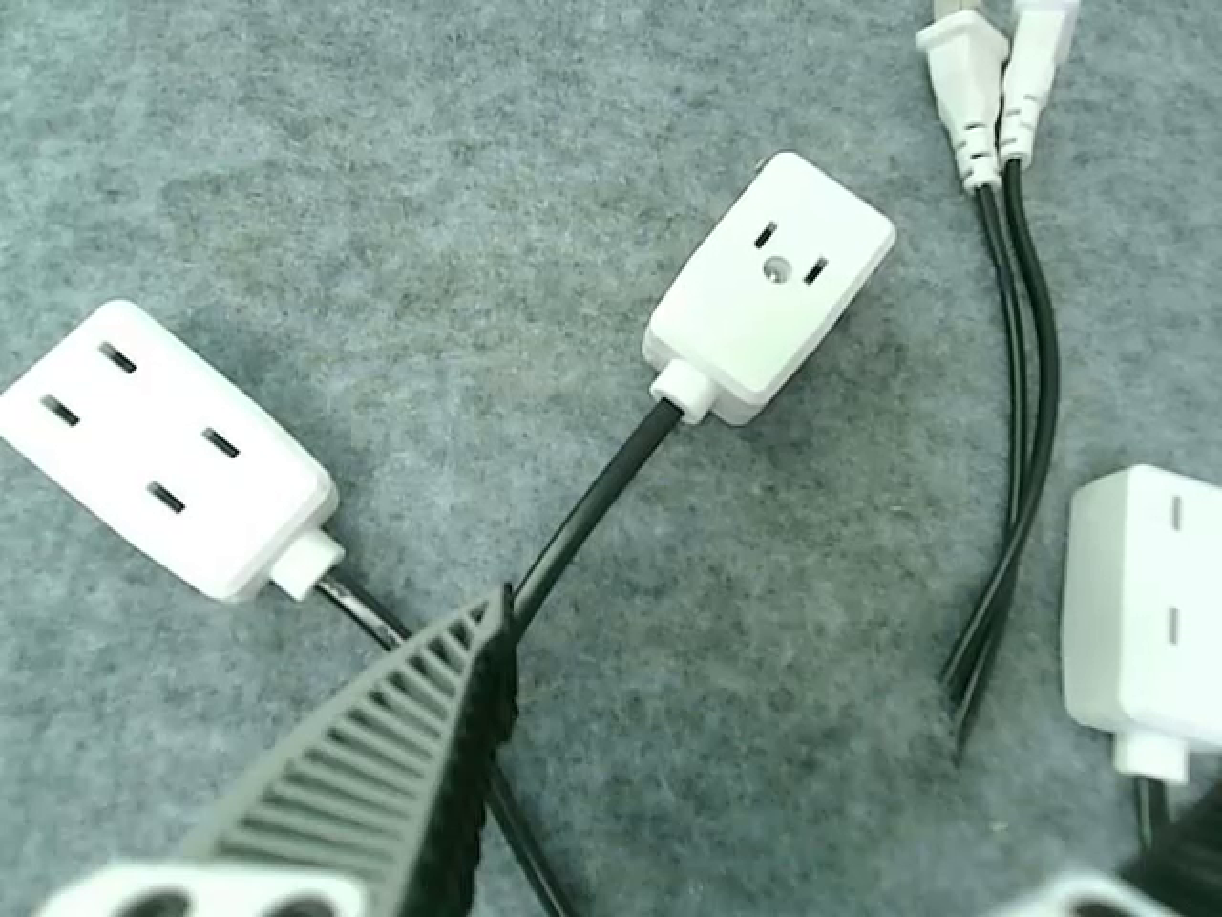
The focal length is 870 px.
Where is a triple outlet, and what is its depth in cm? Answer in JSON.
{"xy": [1146, 602], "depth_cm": 15.1}
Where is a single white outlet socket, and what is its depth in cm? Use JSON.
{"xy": [768, 287], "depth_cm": 14.9}
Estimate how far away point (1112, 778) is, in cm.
16.1
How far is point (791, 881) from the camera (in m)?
0.150
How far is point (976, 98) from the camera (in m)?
0.179
